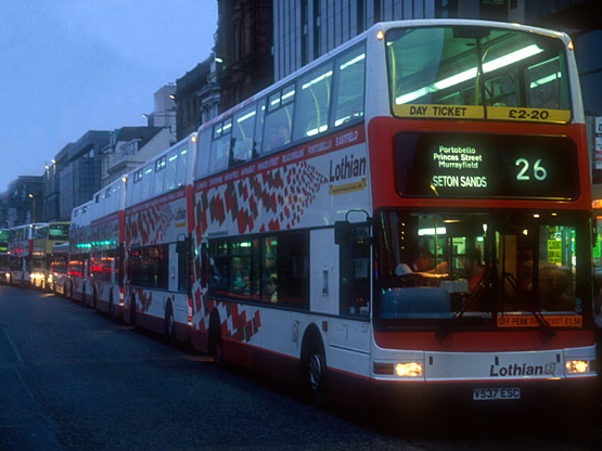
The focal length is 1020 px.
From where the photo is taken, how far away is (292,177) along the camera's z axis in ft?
44.9

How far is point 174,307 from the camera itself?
72.6 ft

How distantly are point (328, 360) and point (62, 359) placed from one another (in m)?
8.85

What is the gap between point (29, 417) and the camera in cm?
1193

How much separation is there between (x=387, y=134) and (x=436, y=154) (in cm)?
54

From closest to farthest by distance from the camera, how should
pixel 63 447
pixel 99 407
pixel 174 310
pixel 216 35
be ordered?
1. pixel 63 447
2. pixel 99 407
3. pixel 174 310
4. pixel 216 35

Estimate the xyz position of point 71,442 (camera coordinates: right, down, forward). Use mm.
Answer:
(-2307, 2182, 10188)

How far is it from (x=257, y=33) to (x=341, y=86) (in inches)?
1804

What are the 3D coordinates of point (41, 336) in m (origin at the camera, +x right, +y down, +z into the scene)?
(-6.48, 2.78, 25.37)

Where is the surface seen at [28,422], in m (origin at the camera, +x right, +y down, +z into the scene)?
(-3.11, 2.25, 11.59)

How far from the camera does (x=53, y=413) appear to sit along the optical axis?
482 inches

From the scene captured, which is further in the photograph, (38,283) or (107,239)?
(38,283)

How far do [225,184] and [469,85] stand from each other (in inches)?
289

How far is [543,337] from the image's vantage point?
10299 millimetres

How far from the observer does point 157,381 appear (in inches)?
616

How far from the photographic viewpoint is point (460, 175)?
410 inches

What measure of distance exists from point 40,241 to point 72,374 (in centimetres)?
5517

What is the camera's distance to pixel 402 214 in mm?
10308

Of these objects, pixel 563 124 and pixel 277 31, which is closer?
pixel 563 124

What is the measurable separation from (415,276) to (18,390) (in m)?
7.01

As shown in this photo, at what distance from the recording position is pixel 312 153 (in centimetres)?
1285

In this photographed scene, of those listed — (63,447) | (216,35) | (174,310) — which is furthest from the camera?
(216,35)

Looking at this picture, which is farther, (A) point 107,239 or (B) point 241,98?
(B) point 241,98
